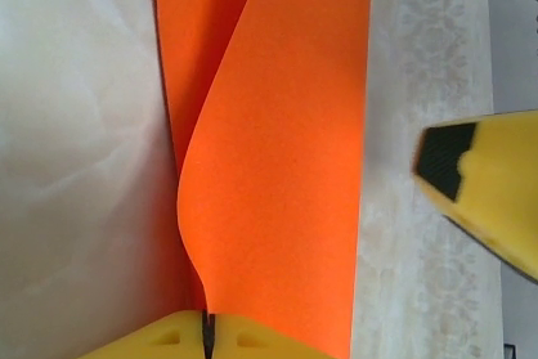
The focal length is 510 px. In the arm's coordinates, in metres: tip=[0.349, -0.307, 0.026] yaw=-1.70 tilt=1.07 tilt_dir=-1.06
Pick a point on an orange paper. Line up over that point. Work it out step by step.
Orange paper: at (285, 139)
Going straight down, the gripper lands at: (162, 332)
Gap right in the picture: about 0.026 m
Gap up in the picture: about 0.040 m
Picture right, in the arm's axes = (cos(yaw), sin(yaw)) = (cos(-1.70), sin(-1.70)) = (-0.129, -0.992)
Picture up, in the arm's axes = (-sin(yaw), cos(yaw)) = (0.992, -0.129)
Move = gap right * picture right + gap up * picture up = 0.026 * (-0.129, -0.992) + 0.040 * (0.992, -0.129) = (0.036, -0.031) m
New position = tip + move = (0.349, -0.307) + (0.036, -0.031) = (0.385, -0.338) m
Length of the move = sqrt(0.036^2 + (-0.031)^2) = 0.048 m
Lined up already (within 0.02 m)? 0.048 >= 0.02, so no
